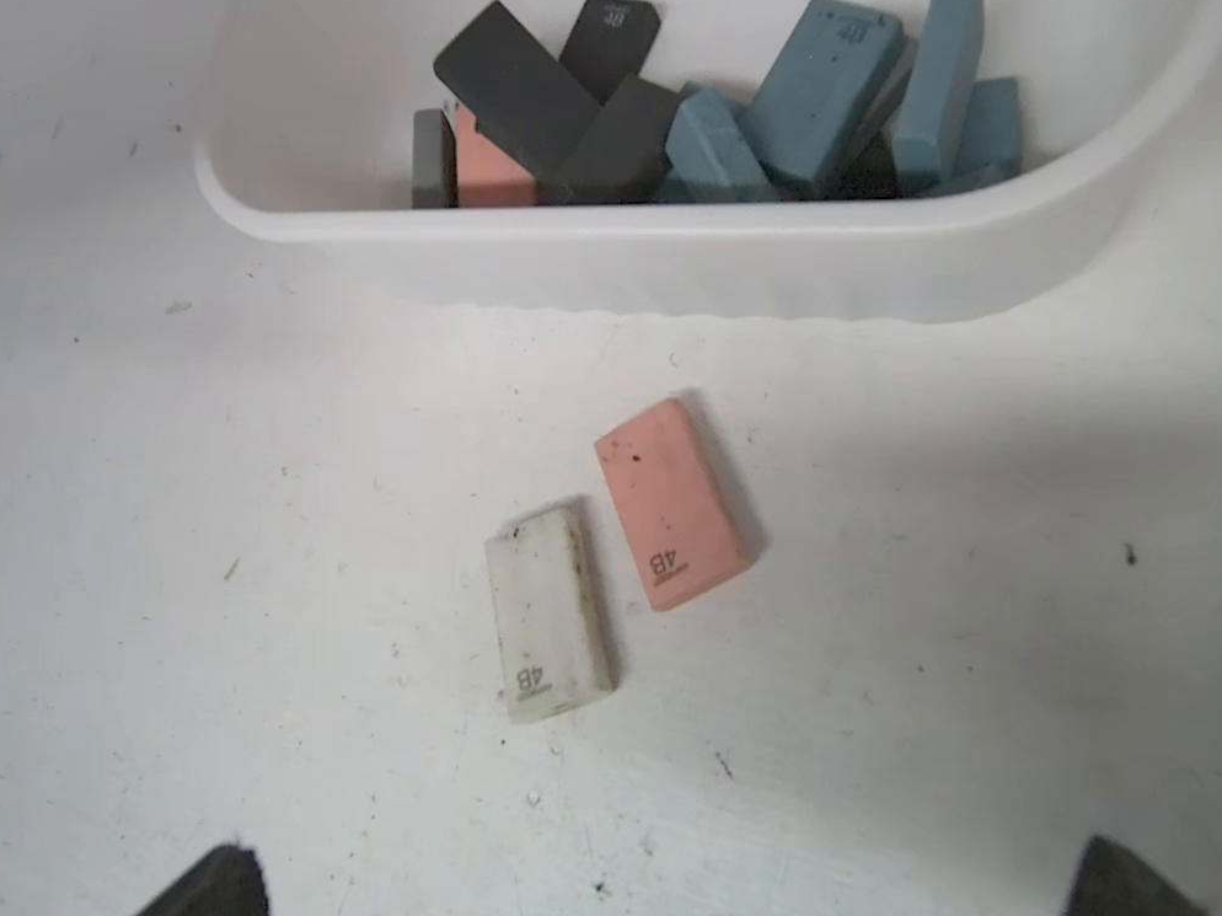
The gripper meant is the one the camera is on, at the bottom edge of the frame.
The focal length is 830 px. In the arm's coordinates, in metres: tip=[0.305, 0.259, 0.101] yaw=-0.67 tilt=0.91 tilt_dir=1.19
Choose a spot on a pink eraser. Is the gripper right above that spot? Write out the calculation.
Pink eraser: at (678, 507)
Going straight down, the gripper lands at: (816, 842)
Offset right in the image: about -0.027 m
Offset up in the image: about 0.068 m
Image right, in the arm's axes = (cos(yaw), sin(yaw)) = (cos(-0.67), sin(-0.67)) = (0.784, -0.621)
Image up, in the arm's axes = (-sin(yaw), cos(yaw)) = (0.621, 0.784)
Move = offset right * image right + offset up * image up = -0.027 * (0.784, -0.621) + 0.068 * (0.621, 0.784) = (0.021, 0.070) m
Target = tip + move = (0.305, 0.259) + (0.021, 0.070) = (0.326, 0.329) m
Length of the move = sqrt(0.021^2 + 0.070^2) = 0.073 m
Lined up (within 0.02 m)? 0.073 >= 0.02, so no
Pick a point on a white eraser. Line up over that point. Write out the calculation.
White eraser: at (548, 630)
Going straight down, the gripper lands at: (816, 842)
Offset right in the image: about -0.061 m
Offset up in the image: about 0.043 m
Image right, in the arm's axes = (cos(yaw), sin(yaw)) = (cos(-0.67), sin(-0.67)) = (0.784, -0.621)
Image up, in the arm's axes = (-sin(yaw), cos(yaw)) = (0.621, 0.784)
Move = offset right * image right + offset up * image up = -0.061 * (0.784, -0.621) + 0.043 * (0.621, 0.784) = (-0.021, 0.072) m
Target = tip + move = (0.305, 0.259) + (-0.021, 0.072) = (0.284, 0.331) m
Length of the move = sqrt((-0.021)^2 + 0.072^2) = 0.075 m
Lined up already (within 0.02 m)? 0.075 >= 0.02, so no
